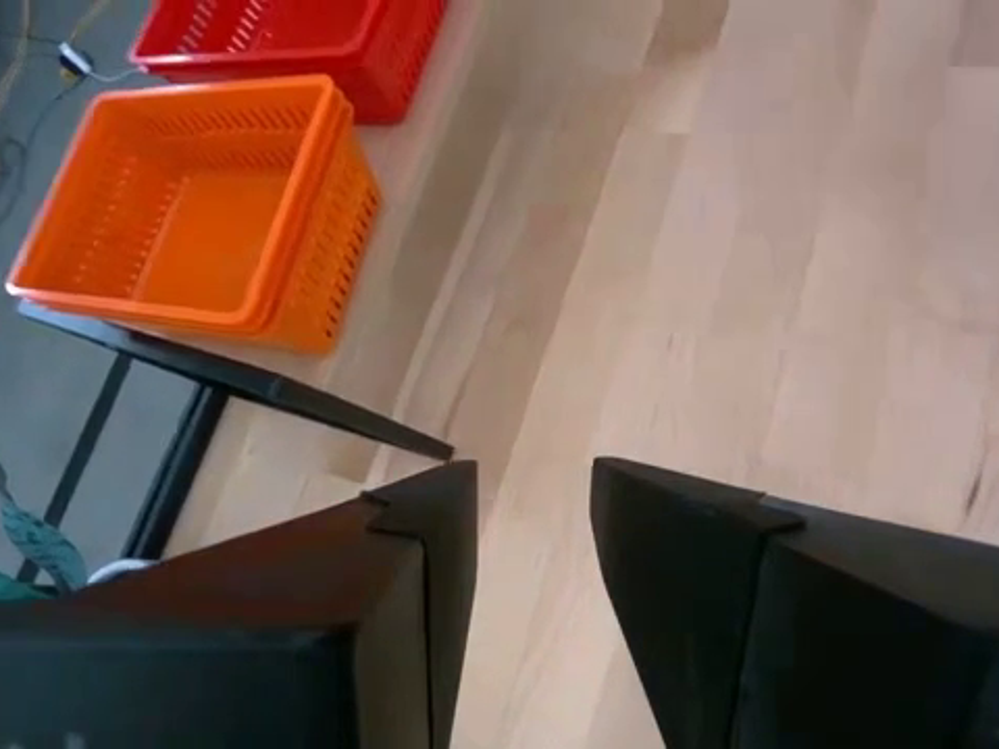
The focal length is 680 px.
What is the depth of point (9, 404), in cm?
157.2
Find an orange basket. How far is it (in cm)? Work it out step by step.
Location: (198, 238)
Edges: (60, 176), (371, 221)
Size in pixels = √((371 − 60)² + (221 − 176)²) = 314 px
True size ≈ 15.3 cm
Distance from the camera = focal length × true size ÷ size in pixels = 680 × 15.3 ÷ 314 = 33.1 cm
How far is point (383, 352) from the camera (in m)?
0.487
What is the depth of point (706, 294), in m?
0.430
